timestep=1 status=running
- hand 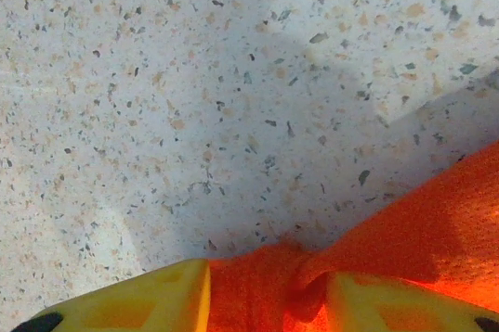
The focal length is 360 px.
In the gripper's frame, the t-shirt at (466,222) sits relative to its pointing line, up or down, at 0.021 m up.
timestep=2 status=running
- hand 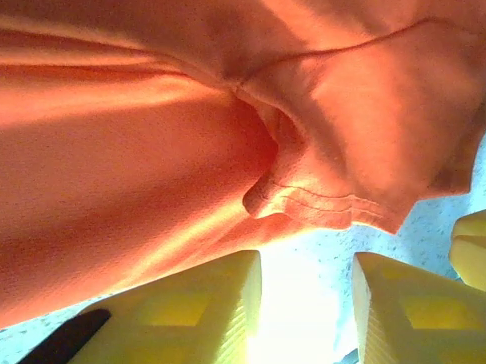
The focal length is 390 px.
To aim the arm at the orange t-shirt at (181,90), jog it 0.044 m to the left and 0.023 m up.
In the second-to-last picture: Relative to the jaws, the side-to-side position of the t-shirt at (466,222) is 0.044 m to the right.
